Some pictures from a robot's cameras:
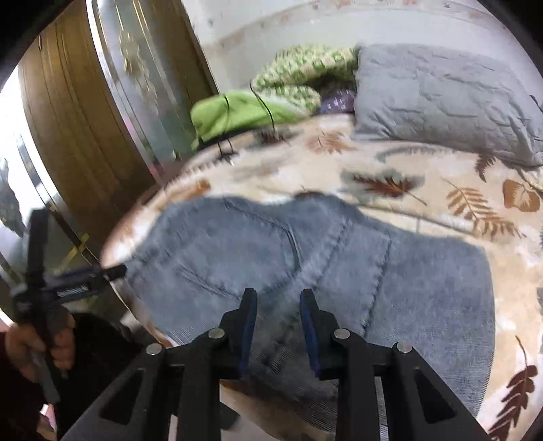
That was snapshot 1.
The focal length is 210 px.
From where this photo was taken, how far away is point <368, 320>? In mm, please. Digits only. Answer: 147
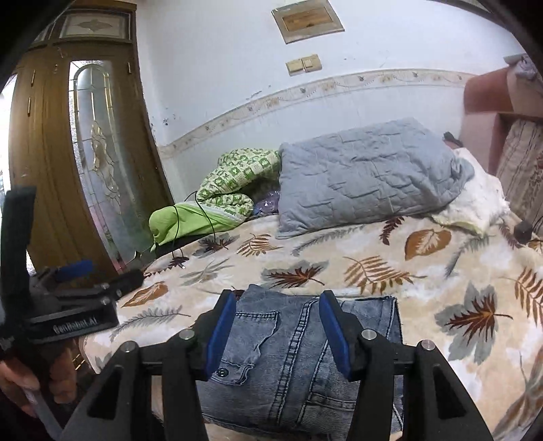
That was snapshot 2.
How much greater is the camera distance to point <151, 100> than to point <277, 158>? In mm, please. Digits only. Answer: 233
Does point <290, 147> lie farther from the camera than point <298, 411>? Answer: Yes.
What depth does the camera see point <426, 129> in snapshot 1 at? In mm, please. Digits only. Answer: 335
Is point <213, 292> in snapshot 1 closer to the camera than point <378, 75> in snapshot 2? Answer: Yes.
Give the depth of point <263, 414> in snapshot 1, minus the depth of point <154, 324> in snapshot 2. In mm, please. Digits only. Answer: -239
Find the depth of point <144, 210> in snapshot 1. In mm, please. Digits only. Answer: 476
